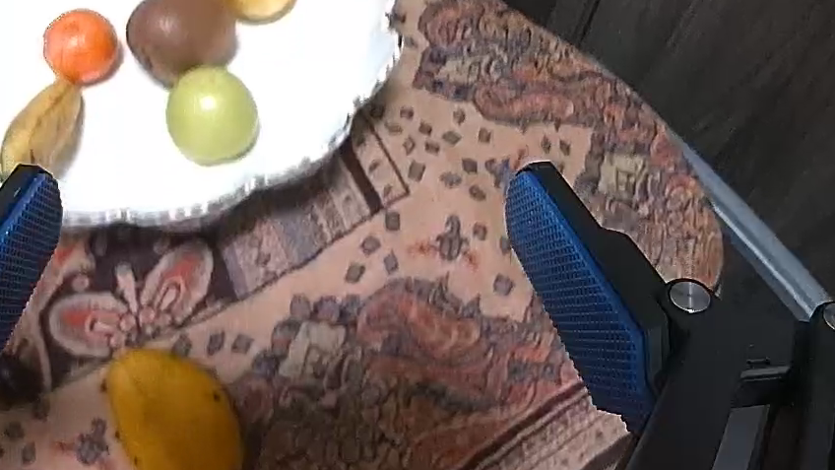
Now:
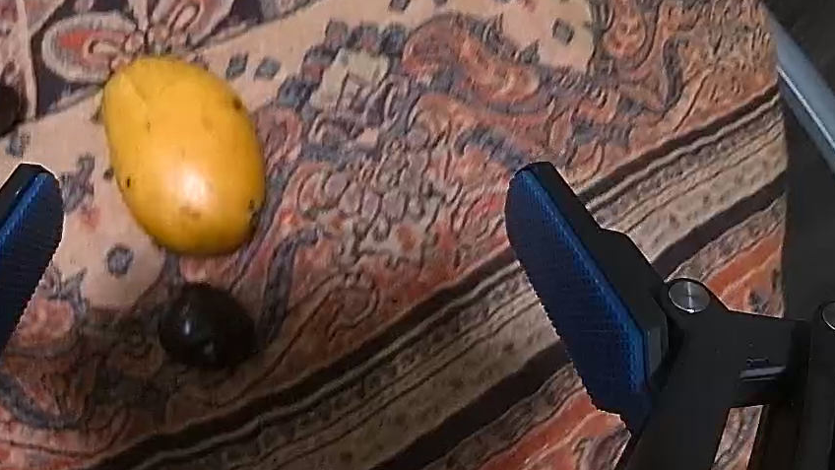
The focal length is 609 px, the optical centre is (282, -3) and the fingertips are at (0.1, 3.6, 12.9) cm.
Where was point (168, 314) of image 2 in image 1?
out of view
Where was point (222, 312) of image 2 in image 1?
out of view
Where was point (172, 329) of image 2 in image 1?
out of view
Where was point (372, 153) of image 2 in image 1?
[332, 411]
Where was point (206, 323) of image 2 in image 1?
out of view
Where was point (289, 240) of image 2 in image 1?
out of view
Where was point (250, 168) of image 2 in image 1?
[231, 431]
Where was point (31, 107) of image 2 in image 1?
[47, 378]
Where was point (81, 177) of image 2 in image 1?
[96, 437]
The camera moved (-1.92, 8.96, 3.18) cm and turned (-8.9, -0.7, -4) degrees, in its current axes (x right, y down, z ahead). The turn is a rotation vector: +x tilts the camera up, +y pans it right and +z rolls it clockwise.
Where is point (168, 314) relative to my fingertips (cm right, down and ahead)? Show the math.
In image 1: out of view, so can't triangulate
Estimated depth: about 16.2 cm
Right of the camera: about -3.4 cm
Down from the camera: about 9.5 cm
From the fingertips = (right, down, depth) - fingertips = (-3.4, 9.5, 16.2) - (0.1, 3.6, 12.9) = (-3.5, 5.9, 3.3) cm
Between the fingers? no
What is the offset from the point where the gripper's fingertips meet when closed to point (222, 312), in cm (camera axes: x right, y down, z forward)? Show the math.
In image 1: out of view, so can't triangulate
Estimated depth: about 16.4 cm
Right of the camera: about -1.8 cm
Down from the camera: about 9.4 cm
From the fingertips = (right, down, depth) - fingertips = (-1.8, 9.4, 16.4) - (0.1, 3.6, 12.9) = (-1.9, 5.8, 3.5) cm
Between the fingers? no
